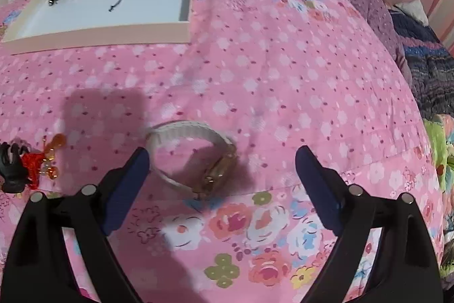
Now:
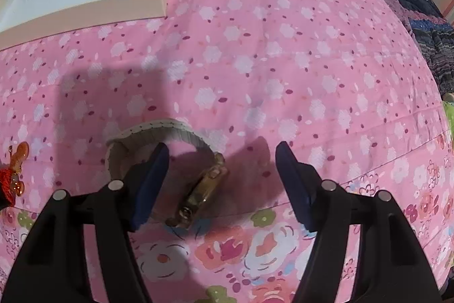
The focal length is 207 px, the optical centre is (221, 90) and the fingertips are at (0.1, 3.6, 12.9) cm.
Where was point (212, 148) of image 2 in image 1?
[226, 141]
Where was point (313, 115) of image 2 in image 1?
[301, 124]
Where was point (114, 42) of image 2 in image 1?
[147, 59]
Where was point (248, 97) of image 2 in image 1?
[252, 109]
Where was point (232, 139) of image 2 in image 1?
[240, 138]
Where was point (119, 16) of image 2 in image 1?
[150, 39]
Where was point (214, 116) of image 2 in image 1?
[227, 121]
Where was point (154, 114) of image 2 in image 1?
[181, 117]
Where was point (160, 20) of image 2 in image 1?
[185, 46]
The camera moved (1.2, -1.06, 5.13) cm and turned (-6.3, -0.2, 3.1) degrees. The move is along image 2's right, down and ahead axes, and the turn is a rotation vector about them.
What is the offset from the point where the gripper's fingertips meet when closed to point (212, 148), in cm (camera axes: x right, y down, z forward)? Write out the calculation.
Same point in image 1: (226, 141)
Lens distortion: small
With the camera's turn undone = (226, 141) rotated by (6.3, 0.2, -3.1) degrees = (229, 117)
Disparity in y = 117 - 148 = -31 px
Pixels from centre = 117 - 90 = 27 px
Depth = (focal length · move down - pixels from centre · move ahead) / disparity = (207 · (-1.06) - 27 · 5.13) / (-31) = (-219.42 - 138.51) / (-31) = -357.93 / (-31) = 11.5 cm
Right of the camera = (x - centre x) · depth / focal length = (212 - 221) · 11.5 / 207 = -0.5 cm
Down from the camera = (y - centre y) · depth / focal length = (148 - 90) · 11.5 / 207 = 3.2 cm
From the fingertips = (right, down, depth) - fingertips = (-0.5, 3.2, 11.5) - (0.1, 3.6, 12.9) = (-0.6, -0.4, -1.4) cm
If I closed now, would that point be between the fingertips? yes
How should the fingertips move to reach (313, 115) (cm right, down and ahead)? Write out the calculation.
Same point in image 1: (301, 124)
Lens distortion: small
With the camera's turn undone = (301, 124) rotated by (6.3, 0.2, -3.1) degrees = (302, 97)
Disparity in y = 97 - 115 = -18 px
Pixels from centre = 97 - 90 = 7 px
Depth = (focal length · move down - pixels from centre · move ahead) / disparity = (207 · (-1.06) - 7 · 5.13) / (-18) = (-219.42 - 35.91) / (-18) = -255.33 / (-18) = 14.2 cm
Right of the camera ≈ 6.9 cm
Down from the camera ≈ 1.9 cm
From the fingertips = (right, down, depth) - fingertips = (6.9, 1.9, 14.2) - (0.1, 3.6, 12.9) = (6.8, -1.7, 1.3) cm
If I closed now, would that point be between the fingertips? no
